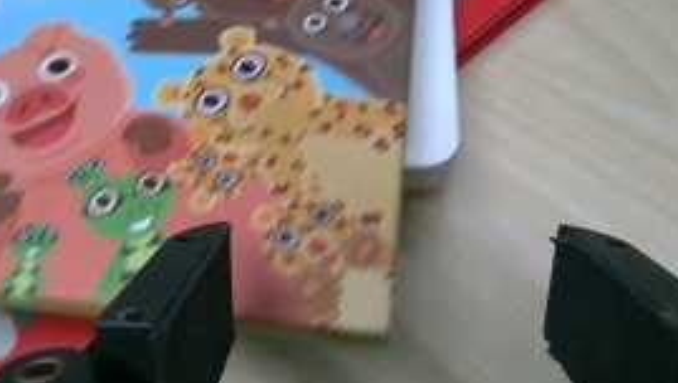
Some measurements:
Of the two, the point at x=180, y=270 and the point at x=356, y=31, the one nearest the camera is the point at x=180, y=270.
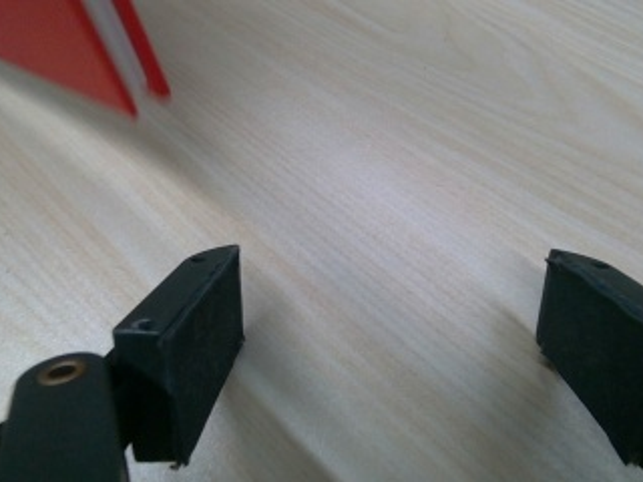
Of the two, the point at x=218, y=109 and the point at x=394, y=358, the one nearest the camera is the point at x=394, y=358.
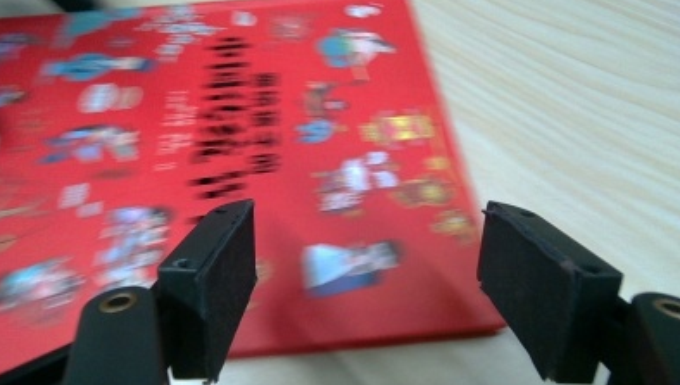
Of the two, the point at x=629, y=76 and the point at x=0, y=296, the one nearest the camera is the point at x=0, y=296.
